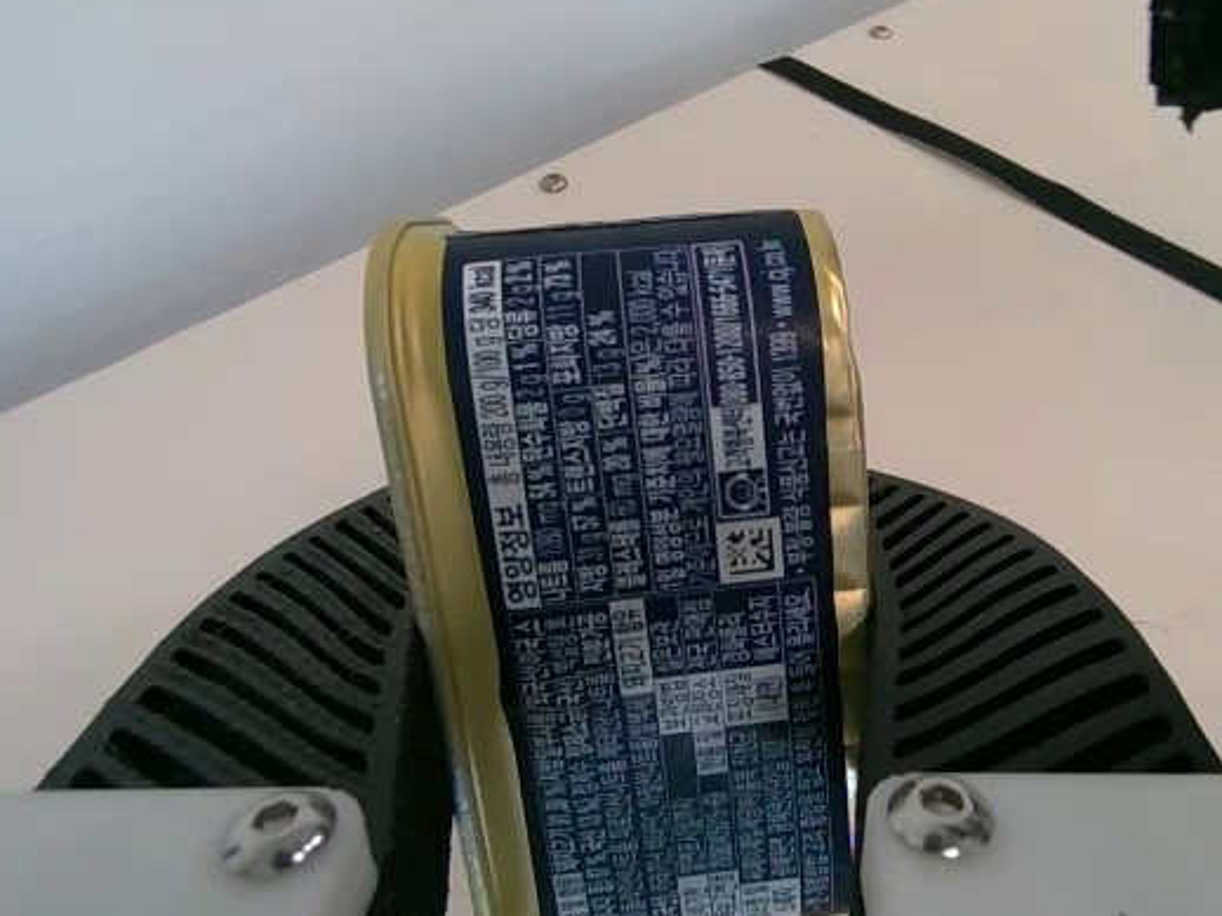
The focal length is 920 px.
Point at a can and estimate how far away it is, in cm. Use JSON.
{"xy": [618, 406], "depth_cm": 9.2}
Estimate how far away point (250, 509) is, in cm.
32.8
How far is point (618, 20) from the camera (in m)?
0.52
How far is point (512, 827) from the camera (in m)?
0.10
